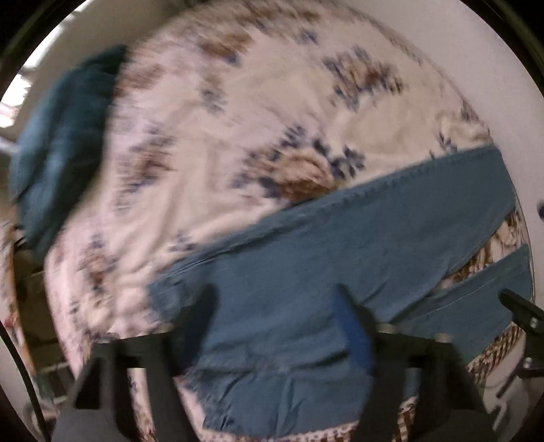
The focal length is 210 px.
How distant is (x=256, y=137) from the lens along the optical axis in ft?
1.23

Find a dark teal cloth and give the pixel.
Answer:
(64, 146)

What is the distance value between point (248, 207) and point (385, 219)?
234 mm

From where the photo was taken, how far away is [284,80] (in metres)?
0.38

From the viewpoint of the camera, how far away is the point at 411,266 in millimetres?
282

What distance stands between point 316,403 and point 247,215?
381 mm

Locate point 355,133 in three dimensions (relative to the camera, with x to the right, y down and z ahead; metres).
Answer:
(0.155, -0.184, 0.338)

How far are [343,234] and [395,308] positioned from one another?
0.15 meters

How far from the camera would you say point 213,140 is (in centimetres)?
39.4

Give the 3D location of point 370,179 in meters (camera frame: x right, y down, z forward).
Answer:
(0.166, -0.088, 0.321)

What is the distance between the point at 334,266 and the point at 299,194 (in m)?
0.13

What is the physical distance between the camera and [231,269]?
13.65 inches

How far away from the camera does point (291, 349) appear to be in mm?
302

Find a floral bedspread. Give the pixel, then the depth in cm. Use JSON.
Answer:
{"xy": [237, 112], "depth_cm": 39.1}

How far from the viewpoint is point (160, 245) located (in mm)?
396

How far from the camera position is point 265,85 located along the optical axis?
0.39m
